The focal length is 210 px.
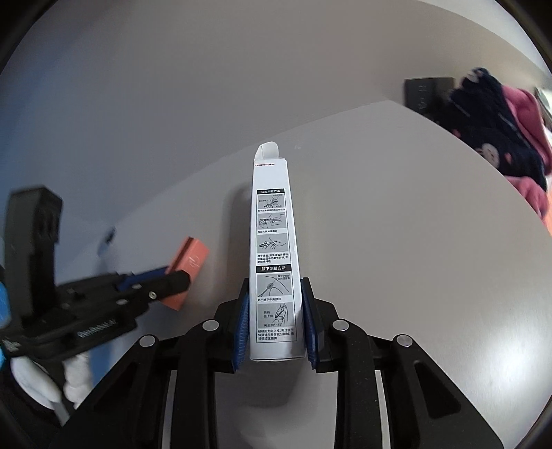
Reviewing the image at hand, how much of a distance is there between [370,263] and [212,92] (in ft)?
0.917

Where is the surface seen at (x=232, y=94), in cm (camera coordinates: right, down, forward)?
(-6.1, -18.2, 25.2)

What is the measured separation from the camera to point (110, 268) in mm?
251

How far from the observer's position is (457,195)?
0.152 metres

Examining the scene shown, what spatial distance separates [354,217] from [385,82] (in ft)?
0.964

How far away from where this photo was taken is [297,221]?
19.5cm

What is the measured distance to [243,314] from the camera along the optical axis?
87mm

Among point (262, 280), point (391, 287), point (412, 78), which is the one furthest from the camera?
point (412, 78)

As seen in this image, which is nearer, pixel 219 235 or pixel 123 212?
pixel 219 235

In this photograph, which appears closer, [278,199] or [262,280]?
[262,280]

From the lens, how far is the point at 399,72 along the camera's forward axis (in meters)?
0.261

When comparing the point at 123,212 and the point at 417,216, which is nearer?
the point at 417,216

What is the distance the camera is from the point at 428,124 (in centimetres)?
23.0

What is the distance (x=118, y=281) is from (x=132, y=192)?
22.3cm

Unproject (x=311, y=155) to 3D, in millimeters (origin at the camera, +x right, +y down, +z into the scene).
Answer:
(43, -85, 251)

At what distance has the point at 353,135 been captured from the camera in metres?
0.255

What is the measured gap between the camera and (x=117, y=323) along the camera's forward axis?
3.39 inches

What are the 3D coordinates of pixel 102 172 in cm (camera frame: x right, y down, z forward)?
(-28.9, -9.0, 25.9)

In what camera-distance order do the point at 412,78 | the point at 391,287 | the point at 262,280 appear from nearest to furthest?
the point at 262,280 < the point at 391,287 < the point at 412,78

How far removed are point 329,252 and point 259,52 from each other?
266mm

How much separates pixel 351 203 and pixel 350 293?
86 mm

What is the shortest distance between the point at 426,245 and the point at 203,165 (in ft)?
1.044

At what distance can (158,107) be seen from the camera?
230 mm
